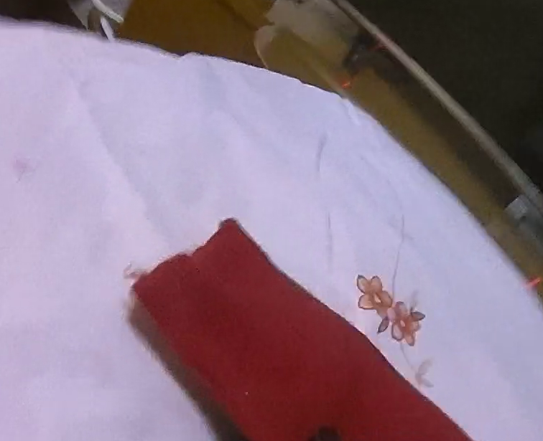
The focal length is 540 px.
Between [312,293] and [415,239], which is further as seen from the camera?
[415,239]

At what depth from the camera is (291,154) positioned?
0.729 ft

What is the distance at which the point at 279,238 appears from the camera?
6.98 inches

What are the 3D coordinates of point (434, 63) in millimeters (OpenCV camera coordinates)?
(258, -261, 822)

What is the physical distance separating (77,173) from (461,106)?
0.774 meters

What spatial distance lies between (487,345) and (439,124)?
2.266ft

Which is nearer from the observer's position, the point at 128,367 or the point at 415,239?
the point at 128,367

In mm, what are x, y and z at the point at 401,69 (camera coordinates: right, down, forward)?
(212, -258, 864)

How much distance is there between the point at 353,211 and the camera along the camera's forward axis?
22.1 cm

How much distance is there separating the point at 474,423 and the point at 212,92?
6.43 inches

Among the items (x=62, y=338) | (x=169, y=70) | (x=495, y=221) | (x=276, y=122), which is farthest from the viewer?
(x=495, y=221)

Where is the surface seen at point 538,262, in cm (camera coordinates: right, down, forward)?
(40.1, 5.2, 74.3)

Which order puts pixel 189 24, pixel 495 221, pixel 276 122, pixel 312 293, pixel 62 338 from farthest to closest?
pixel 189 24 → pixel 495 221 → pixel 276 122 → pixel 312 293 → pixel 62 338

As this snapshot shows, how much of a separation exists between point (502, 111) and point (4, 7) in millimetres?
1385

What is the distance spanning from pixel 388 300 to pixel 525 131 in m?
0.674

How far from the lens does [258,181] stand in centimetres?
19.3

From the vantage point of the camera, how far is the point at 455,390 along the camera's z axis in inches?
7.13

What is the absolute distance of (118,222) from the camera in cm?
13.6

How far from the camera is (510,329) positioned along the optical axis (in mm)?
250

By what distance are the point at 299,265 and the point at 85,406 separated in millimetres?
92

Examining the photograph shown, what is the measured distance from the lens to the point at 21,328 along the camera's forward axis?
0.324ft

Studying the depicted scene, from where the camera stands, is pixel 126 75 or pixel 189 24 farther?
pixel 189 24

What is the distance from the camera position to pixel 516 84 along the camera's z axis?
74.8cm
